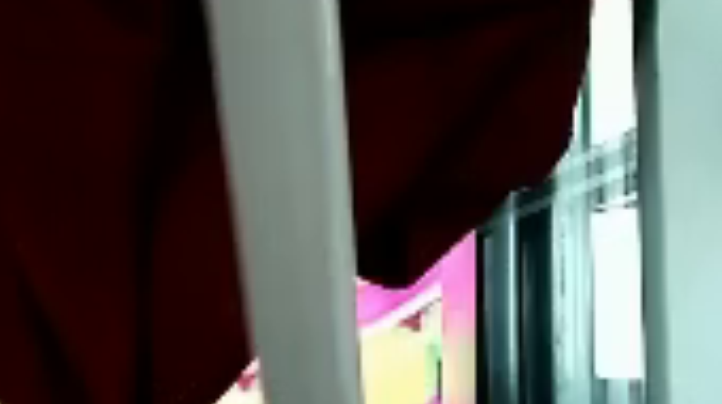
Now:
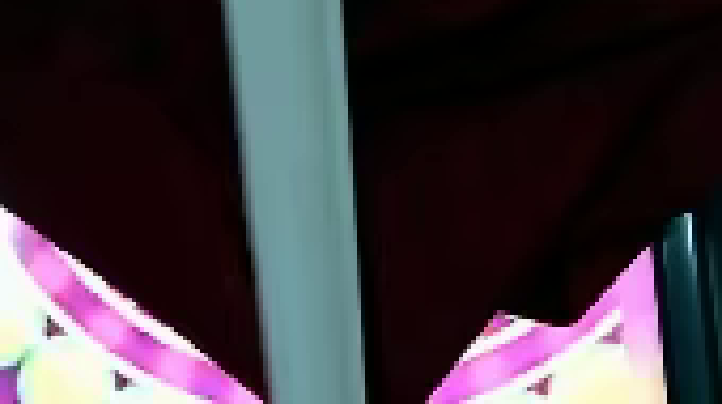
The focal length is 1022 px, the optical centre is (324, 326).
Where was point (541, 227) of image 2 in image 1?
[388, 174]
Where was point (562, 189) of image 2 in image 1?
[412, 140]
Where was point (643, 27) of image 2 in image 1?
out of view
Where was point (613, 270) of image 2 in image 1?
[447, 237]
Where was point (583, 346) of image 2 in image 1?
[409, 313]
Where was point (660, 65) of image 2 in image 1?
[514, 37]
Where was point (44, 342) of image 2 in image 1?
out of view
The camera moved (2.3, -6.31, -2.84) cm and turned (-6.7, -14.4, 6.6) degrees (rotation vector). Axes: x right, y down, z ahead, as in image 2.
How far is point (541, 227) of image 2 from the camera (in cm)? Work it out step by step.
Match in image 1: (388, 174)
Lens distortion: small
Without the rotation = (388, 174) rotated by (6.7, 14.4, -6.6) degrees = (634, 16)
Parallax in y = 16 - 227 = -211 px
Pixels from centre = 16 - 326 = -310 px
Depth = (focal length · move down - pixels from centre · move ahead) / parallax = (1022 · (-6.31) - (-310) · (-2.84)) / (-211) = (-6448.82 - 880.4) / (-211) = -7329.22 / (-211) = 34.7 cm
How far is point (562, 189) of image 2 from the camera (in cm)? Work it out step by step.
Match in image 1: (412, 140)
Lens distortion: small
Without the rotation = (412, 140) rotated by (6.7, 14.4, -6.6) degrees = (657, -26)
Parallax in y = -26 - 189 = -215 px
Pixels from centre = -26 - 326 = -352 px
Depth = (focal length · move down - pixels from centre · move ahead) / parallax = (1022 · (-6.31) - (-352) · (-2.84)) / (-215) = (-6448.82 - 999.68) / (-215) = -7448.5 / (-215) = 34.6 cm
